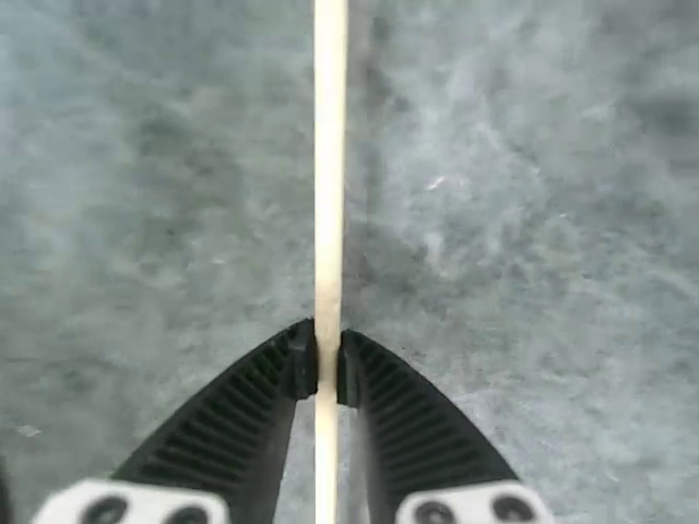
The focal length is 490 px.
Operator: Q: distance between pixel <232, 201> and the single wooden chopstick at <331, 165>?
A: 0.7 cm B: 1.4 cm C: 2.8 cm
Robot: C: 2.8 cm
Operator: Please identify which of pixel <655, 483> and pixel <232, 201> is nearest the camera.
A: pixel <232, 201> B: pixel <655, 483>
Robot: A: pixel <232, 201>
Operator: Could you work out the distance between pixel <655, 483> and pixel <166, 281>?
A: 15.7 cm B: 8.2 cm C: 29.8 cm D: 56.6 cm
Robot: A: 15.7 cm
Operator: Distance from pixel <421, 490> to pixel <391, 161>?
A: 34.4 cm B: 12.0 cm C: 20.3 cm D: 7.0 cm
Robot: D: 7.0 cm
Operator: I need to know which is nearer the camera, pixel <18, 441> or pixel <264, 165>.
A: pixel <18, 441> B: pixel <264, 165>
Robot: B: pixel <264, 165>
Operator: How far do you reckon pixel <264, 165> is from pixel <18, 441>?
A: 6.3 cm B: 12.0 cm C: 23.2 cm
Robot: B: 12.0 cm
